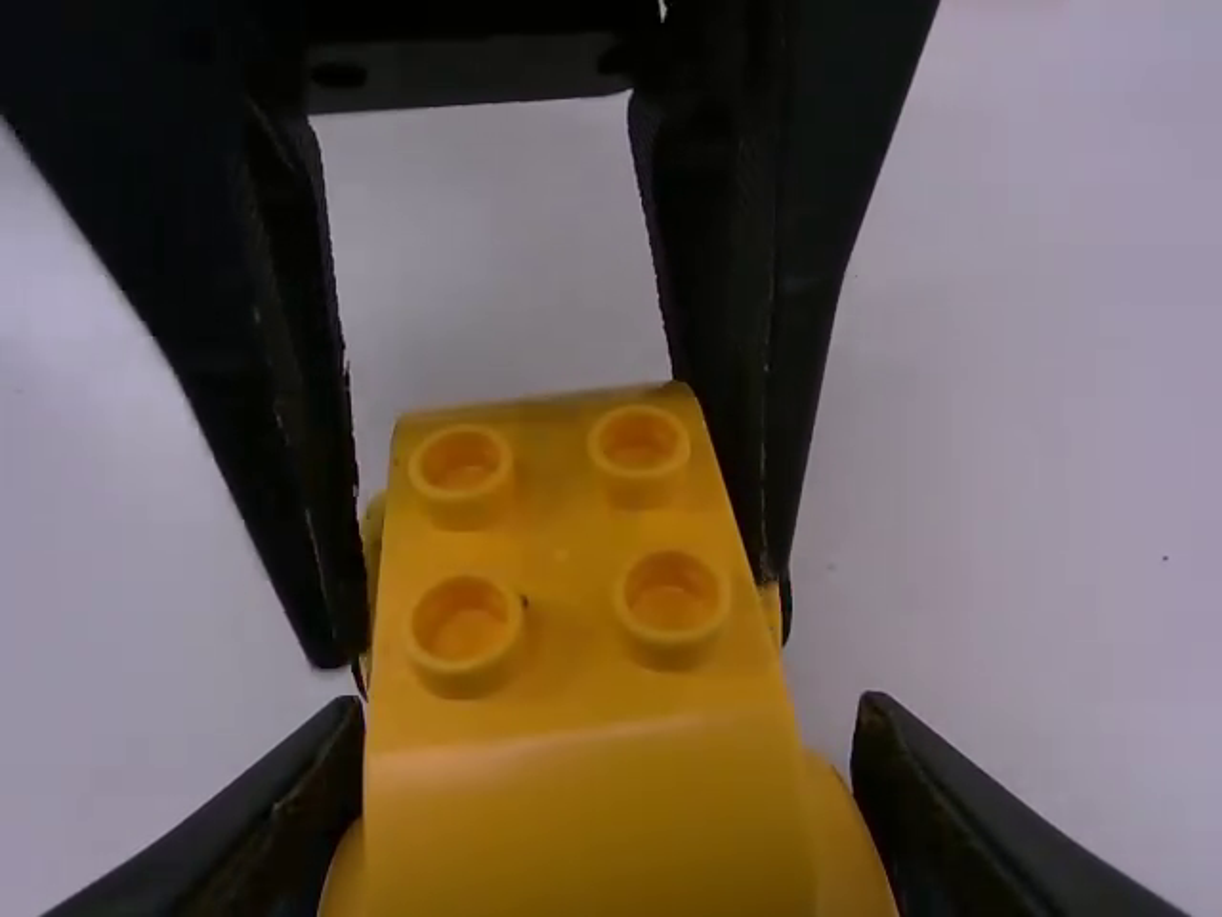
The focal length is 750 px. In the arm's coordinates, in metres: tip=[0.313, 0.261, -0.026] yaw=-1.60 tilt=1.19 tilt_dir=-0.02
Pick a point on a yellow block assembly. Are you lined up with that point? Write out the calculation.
Yellow block assembly: at (583, 749)
Where the gripper would land if lowered vertically: (618, 742)
Gap right in the picture ~ -0.003 m
Gap up in the picture ~ -0.013 m
Picture right, in the arm's axes = (cos(yaw), sin(yaw)) = (cos(-1.60), sin(-1.60)) = (-0.029, -1.000)
Picture up, in the arm's axes = (-sin(yaw), cos(yaw)) = (1.000, -0.029)
Move = gap right * picture right + gap up * picture up = -0.003 * (-0.029, -1.000) + (-0.013) * (1.000, -0.029) = (-0.013, 0.003) m
Goal = tip + move = (0.313, 0.261) + (-0.013, 0.003) = (0.300, 0.264) m
Distance to move = sqrt((-0.013)**2 + 0.003**2) = 0.013 m
Lined up (within 0.02 m)? 0.013 < 0.02, so yes
